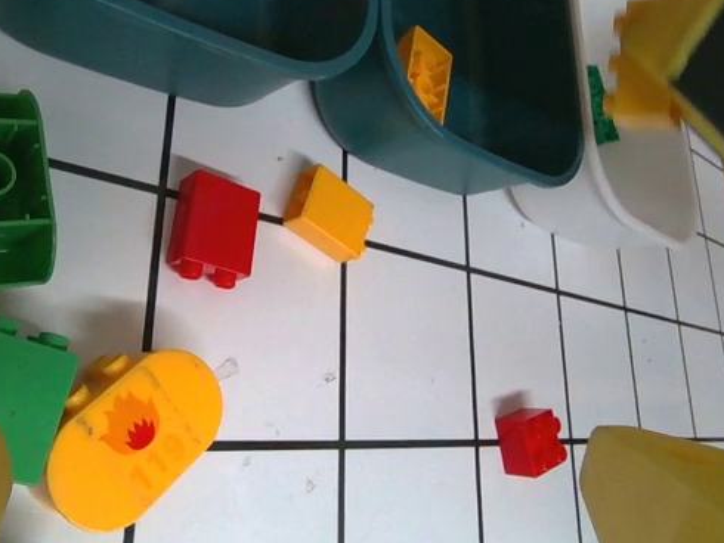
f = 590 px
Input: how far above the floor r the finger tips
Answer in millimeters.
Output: 136
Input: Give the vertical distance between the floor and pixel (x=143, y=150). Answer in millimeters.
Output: 0
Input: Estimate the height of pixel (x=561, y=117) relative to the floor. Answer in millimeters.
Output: 57
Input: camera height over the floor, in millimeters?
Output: 215
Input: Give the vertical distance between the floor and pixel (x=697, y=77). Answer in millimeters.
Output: 155
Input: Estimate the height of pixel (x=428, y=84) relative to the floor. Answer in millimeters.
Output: 22
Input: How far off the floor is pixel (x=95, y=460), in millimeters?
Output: 31
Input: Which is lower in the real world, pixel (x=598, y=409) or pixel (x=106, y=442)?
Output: pixel (x=598, y=409)
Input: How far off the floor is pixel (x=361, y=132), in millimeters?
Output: 26
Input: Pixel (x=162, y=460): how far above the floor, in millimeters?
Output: 31
